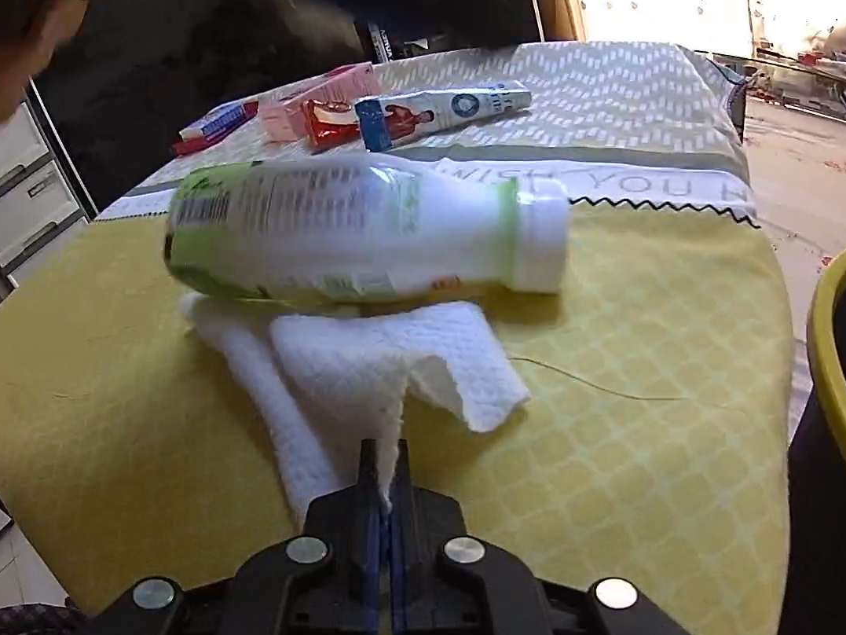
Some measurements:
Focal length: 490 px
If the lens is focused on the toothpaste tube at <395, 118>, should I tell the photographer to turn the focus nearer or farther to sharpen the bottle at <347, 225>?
Nearer.
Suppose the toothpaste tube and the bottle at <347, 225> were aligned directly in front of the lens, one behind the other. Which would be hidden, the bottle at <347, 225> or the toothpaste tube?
The toothpaste tube.
